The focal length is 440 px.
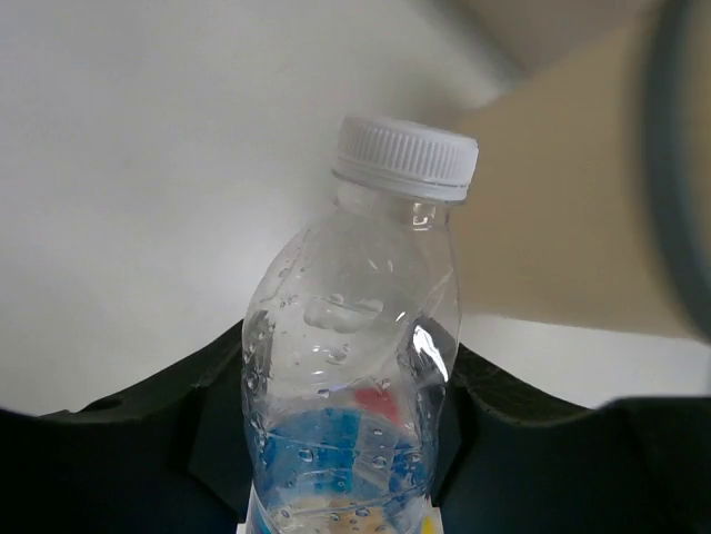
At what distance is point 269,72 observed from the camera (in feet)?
1.149

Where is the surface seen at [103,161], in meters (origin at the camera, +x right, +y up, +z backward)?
(-0.175, 0.076, -0.295)

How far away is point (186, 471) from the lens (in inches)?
3.10

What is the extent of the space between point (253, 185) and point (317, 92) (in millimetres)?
100

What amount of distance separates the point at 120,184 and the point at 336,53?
0.690ft

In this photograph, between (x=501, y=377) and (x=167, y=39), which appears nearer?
(x=501, y=377)

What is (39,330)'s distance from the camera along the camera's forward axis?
27.6cm

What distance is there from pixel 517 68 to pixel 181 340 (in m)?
0.445

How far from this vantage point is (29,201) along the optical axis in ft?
0.905

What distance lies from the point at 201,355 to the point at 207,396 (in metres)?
0.017

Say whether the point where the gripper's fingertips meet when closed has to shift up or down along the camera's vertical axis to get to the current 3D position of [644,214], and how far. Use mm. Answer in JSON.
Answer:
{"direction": "up", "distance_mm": 47}

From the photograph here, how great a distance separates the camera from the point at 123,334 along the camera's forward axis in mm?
298

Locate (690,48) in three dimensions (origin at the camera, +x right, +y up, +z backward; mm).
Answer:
(157, 106, -204)

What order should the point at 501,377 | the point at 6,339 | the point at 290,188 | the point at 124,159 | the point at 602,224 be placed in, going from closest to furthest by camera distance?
1. the point at 501,377
2. the point at 602,224
3. the point at 6,339
4. the point at 124,159
5. the point at 290,188

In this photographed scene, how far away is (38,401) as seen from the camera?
275 mm

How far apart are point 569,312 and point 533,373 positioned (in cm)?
18.4

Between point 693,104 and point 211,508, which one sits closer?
point 211,508

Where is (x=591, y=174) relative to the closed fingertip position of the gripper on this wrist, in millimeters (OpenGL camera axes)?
(139, 73, -98)

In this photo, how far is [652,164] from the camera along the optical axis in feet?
0.699

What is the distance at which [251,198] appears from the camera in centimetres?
34.1

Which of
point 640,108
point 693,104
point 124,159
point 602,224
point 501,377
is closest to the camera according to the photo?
point 501,377

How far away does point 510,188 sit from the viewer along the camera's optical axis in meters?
0.308

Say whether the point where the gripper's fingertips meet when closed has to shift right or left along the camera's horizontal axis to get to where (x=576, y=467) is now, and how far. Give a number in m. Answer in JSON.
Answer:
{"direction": "right", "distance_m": 0.029}

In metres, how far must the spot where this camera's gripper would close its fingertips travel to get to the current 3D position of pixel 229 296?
0.205

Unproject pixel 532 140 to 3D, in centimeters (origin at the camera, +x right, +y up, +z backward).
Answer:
(11.8, 9.0, -29.3)

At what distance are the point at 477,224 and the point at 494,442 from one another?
0.299m

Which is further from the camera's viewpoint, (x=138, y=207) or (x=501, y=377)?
(x=138, y=207)
